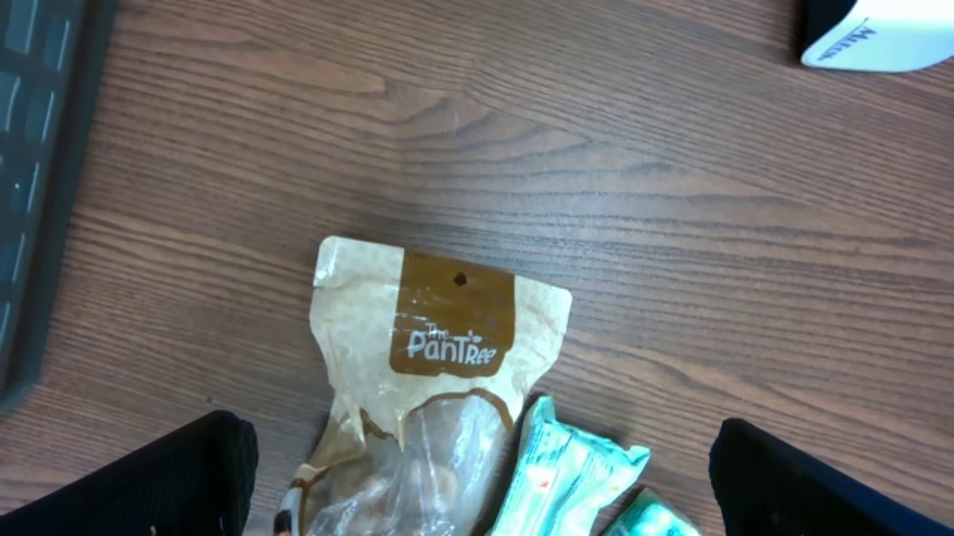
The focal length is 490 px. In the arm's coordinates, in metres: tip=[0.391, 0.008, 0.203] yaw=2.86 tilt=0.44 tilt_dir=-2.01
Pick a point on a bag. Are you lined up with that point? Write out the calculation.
Bag: at (434, 335)
Spot straight below the gripper: (454, 328)
Gap right in the image ≈ -0.010 m
Gap up in the image ≈ -0.004 m
Image right, in the arm's axes = (cos(yaw), sin(yaw)) = (cos(2.86), sin(2.86)) = (-0.961, 0.278)
Image up, in the arm's axes = (-sin(yaw), cos(yaw)) = (-0.278, -0.961)
Move = gap right × image right + gap up × image up = -0.010 × (-0.961, 0.278) + (-0.004) × (-0.278, -0.961) = (0.011, 0.001) m
Target = tip + move = (0.391, 0.008) + (0.011, 0.001) = (0.402, 0.009) m
Distance to move = √(0.011² + 0.001²) = 0.011 m
Lined up (within 0.02 m)? 0.011 < 0.02, so yes
